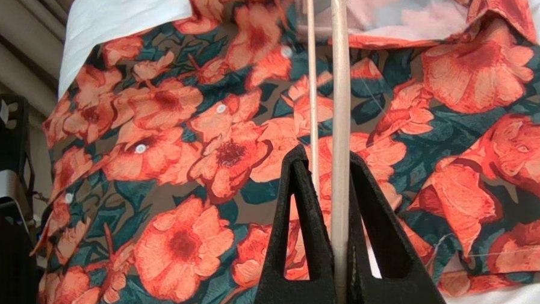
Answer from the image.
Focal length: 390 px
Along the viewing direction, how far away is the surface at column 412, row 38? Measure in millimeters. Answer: I'd estimate 373 millimeters.
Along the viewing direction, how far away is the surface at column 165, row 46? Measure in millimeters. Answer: I'd estimate 588 millimeters.
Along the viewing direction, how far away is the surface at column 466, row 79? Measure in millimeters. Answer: I'd estimate 324 millimeters.
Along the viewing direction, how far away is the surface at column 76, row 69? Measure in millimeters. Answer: I'd estimate 700 millimeters.
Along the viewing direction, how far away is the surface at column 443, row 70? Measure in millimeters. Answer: I'd estimate 342 millimeters.
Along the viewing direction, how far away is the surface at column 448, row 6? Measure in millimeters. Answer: I'd estimate 412 millimeters.
